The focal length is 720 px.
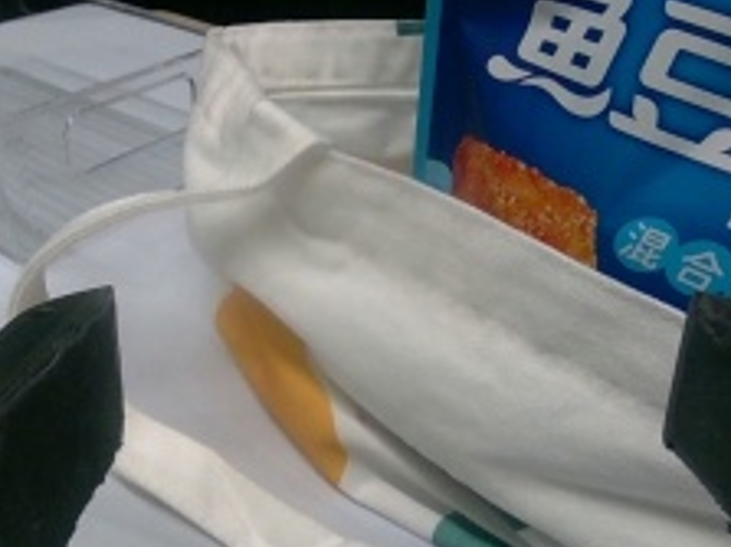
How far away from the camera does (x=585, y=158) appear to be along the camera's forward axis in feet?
0.69

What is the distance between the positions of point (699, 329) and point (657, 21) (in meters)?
0.14

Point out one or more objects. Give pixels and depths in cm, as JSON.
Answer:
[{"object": "bag", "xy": [483, 381], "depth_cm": 18.4}]

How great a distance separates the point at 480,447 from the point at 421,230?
59 millimetres

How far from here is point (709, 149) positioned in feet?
0.64

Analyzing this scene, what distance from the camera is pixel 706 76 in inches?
7.54

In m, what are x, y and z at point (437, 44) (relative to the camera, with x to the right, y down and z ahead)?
(0.024, -0.077, 0.245)

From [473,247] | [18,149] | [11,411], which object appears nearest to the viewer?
[11,411]

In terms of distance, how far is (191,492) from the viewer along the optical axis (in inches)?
8.83

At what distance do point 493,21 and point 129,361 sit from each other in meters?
0.19

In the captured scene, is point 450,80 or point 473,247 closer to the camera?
point 473,247

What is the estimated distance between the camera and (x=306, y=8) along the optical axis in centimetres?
196.0

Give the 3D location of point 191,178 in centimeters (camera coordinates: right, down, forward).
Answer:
(-6.2, -3.4, 25.2)

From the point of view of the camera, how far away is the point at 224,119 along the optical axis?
0.25 meters

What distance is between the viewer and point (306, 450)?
0.25 metres

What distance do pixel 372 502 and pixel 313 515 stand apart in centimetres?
2.0

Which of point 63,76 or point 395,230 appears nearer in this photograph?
point 395,230

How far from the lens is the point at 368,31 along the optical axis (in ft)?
0.97
